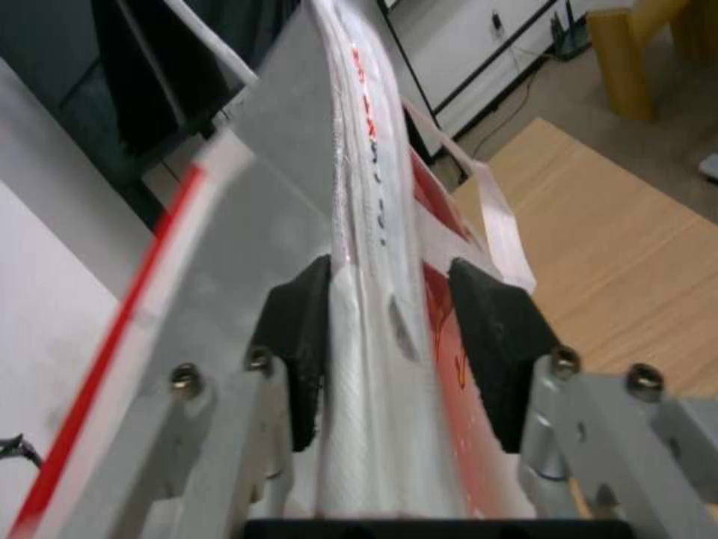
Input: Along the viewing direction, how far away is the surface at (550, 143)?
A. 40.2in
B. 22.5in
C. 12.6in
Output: B
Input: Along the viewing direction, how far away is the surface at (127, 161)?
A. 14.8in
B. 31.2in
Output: B
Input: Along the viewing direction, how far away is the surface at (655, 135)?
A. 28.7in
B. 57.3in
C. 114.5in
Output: B
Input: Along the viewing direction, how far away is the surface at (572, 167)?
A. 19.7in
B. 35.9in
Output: A
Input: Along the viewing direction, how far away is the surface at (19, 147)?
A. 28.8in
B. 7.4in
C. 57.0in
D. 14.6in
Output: A
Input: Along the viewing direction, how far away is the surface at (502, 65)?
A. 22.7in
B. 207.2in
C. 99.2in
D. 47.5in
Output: C
